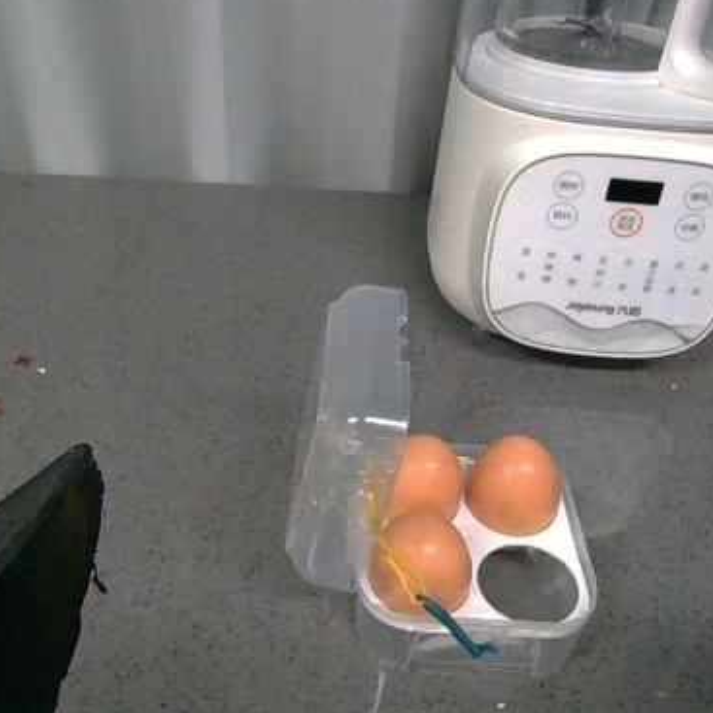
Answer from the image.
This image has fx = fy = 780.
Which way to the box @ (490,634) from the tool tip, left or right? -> right
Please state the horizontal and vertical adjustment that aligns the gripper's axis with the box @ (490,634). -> right: 1.8 inches, down: 7.1 inches
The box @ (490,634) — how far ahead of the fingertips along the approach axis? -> 4.4 inches
